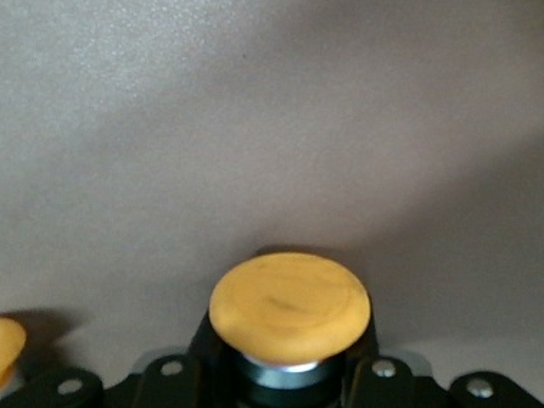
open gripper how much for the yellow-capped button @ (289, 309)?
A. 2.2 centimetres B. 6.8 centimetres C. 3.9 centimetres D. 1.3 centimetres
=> C.
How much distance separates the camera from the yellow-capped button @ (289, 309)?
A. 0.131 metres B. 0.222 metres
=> A.
